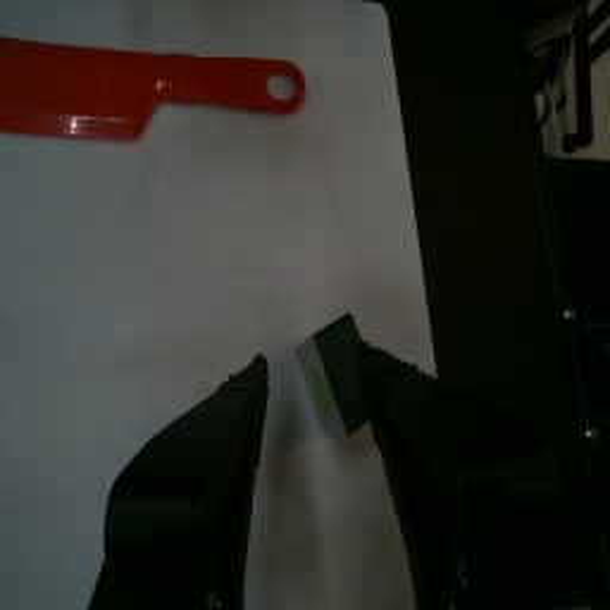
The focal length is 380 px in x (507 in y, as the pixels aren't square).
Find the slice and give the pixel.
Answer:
(332, 377)

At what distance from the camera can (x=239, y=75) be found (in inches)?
8.46

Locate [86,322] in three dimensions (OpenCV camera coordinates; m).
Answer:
(-0.107, 0.005, 0.181)

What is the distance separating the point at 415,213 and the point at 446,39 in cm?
10.3

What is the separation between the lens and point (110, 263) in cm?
18.7

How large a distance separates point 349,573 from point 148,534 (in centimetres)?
15.0

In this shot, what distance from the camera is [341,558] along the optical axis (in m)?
0.191

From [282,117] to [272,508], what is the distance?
0.163 meters

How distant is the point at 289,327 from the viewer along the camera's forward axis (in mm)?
202

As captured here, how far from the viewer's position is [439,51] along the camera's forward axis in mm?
252

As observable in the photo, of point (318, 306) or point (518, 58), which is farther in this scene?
point (518, 58)

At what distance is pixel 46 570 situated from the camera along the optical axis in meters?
0.163

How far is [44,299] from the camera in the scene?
0.584 ft

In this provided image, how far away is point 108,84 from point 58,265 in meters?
0.078

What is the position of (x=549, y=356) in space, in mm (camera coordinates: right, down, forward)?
(155, 23, 236)

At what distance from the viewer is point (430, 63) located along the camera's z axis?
24.9 cm

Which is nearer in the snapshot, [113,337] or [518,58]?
[113,337]
